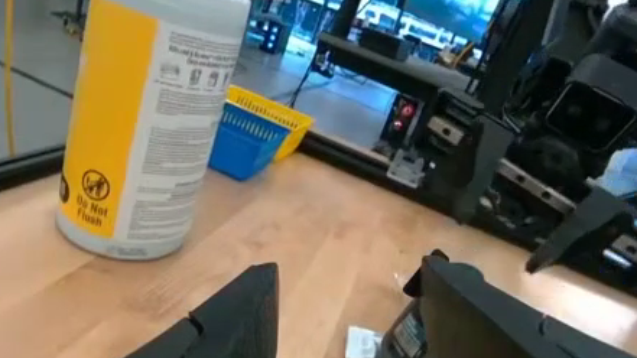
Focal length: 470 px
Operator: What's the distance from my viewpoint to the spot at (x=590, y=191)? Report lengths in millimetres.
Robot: about 309 mm
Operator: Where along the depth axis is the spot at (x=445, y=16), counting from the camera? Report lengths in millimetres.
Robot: about 1232 mm
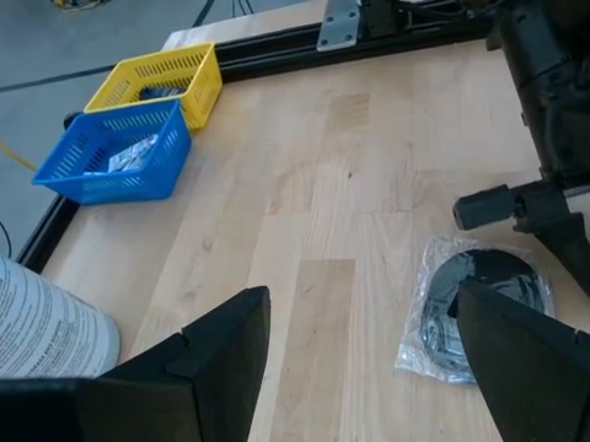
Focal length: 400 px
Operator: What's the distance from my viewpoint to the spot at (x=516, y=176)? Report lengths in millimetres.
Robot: about 325 mm
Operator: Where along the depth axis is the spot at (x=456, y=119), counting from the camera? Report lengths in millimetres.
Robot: about 386 mm
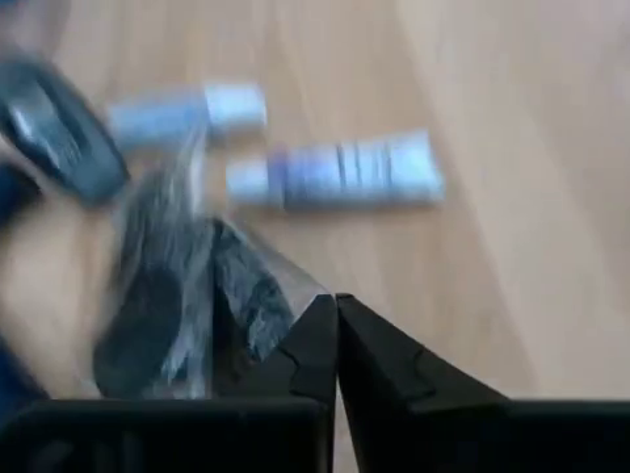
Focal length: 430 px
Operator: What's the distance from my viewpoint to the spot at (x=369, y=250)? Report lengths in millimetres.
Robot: about 211 mm
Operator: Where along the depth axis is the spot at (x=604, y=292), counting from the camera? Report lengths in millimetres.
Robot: about 192 mm
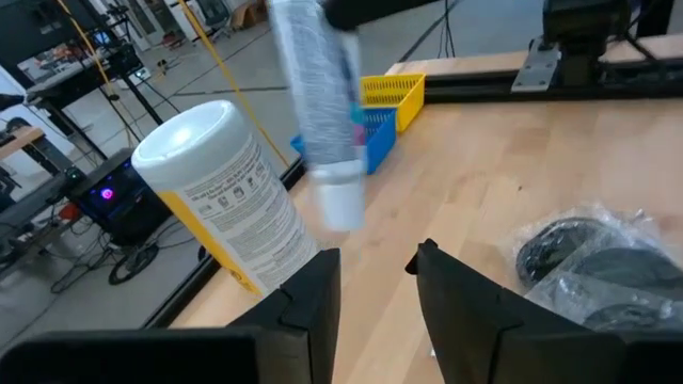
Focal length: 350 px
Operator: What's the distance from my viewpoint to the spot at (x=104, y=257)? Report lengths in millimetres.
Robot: about 2320 mm
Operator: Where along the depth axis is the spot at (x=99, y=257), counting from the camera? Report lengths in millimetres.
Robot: about 2345 mm
